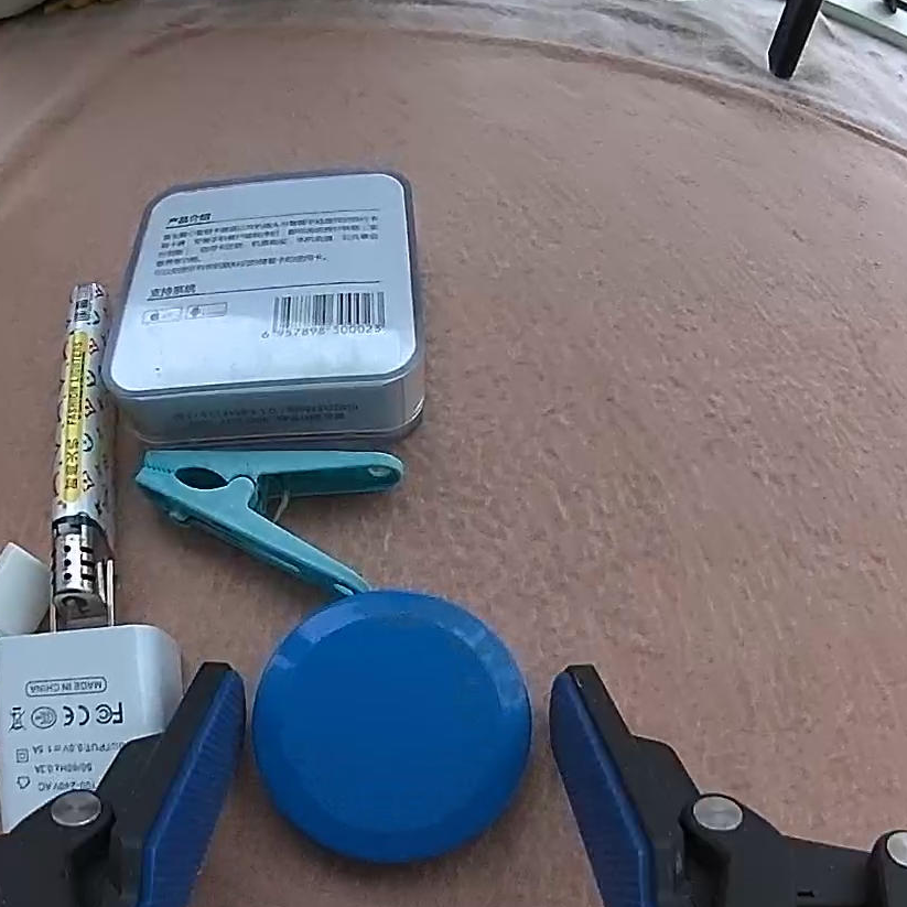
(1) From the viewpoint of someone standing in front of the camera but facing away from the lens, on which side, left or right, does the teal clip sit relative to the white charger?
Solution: right
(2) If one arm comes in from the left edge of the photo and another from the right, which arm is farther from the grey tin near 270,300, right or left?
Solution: right
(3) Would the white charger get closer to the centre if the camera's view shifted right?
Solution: no
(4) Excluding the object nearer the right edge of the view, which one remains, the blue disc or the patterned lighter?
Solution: the patterned lighter
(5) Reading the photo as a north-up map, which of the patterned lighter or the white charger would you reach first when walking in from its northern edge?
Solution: the patterned lighter
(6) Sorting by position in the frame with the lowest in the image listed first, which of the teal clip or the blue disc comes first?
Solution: the blue disc
